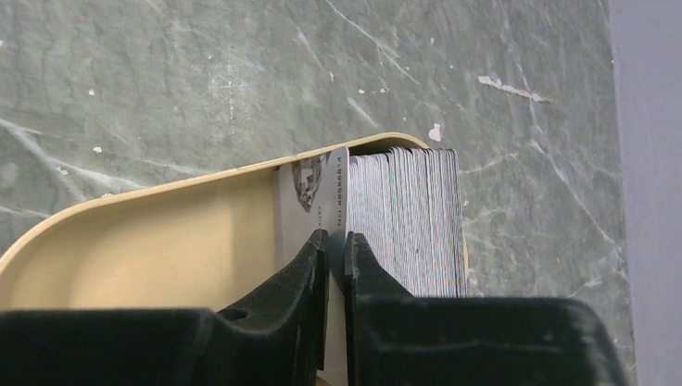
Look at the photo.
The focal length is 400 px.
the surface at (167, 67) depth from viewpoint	17.9 cm.
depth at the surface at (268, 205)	19.9 cm.
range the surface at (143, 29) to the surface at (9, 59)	4.9 cm.
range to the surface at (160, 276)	16.9 cm.
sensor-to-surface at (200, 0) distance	18.9 cm.
